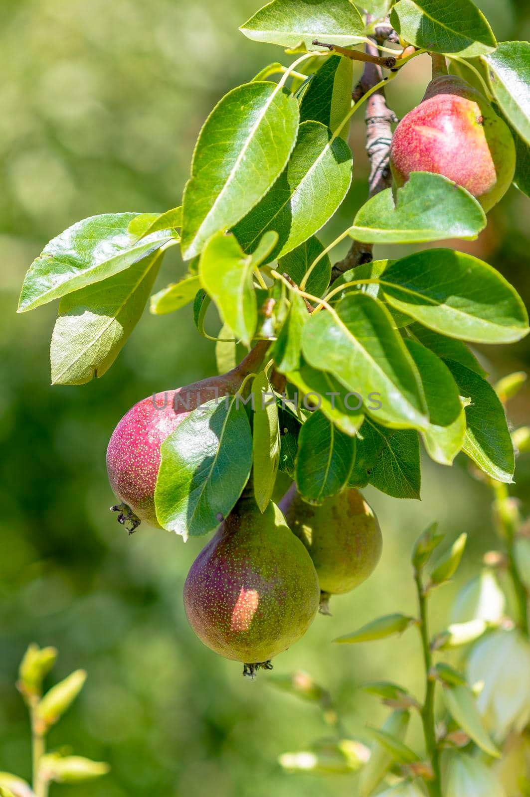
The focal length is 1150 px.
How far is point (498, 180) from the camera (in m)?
0.446
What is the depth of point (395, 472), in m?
0.465
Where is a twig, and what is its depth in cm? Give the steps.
Pixel: (375, 155)
Edges: (359, 265), (375, 48)
Size in the image = sqrt((375 - 359)**2 + (265 - 48)**2) = 218 px
Real size ~ 10.1 cm
Depth = focal length * real size / size in the image = 1150 * 10.1 / 218 = 53.3 cm
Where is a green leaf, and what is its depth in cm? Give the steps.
Pixel: (236, 159)
Edges: (184, 256), (277, 85)
Size in the image = sqrt((277 - 184)**2 + (256 - 85)**2) = 195 px
Real size ~ 7.2 cm
Depth = focal length * real size / size in the image = 1150 * 7.2 / 195 = 42.5 cm
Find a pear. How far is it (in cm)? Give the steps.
Pixel: (153, 434)
Edges: (111, 508), (262, 341)
Size in the image = sqrt((262 - 111)**2 + (508 - 341)**2) = 225 px
Real size ~ 9.0 cm
Depth = focal length * real size / size in the image = 1150 * 9.0 / 225 = 46.0 cm
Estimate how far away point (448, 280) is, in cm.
40.3
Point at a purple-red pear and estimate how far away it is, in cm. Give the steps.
Pixel: (252, 587)
Edges: (244, 673), (252, 497)
Size in the image = sqrt((252 - 244)**2 + (673 - 497)**2) = 176 px
Real size ~ 7.0 cm
Depth = focal length * real size / size in the image = 1150 * 7.0 / 176 = 45.7 cm
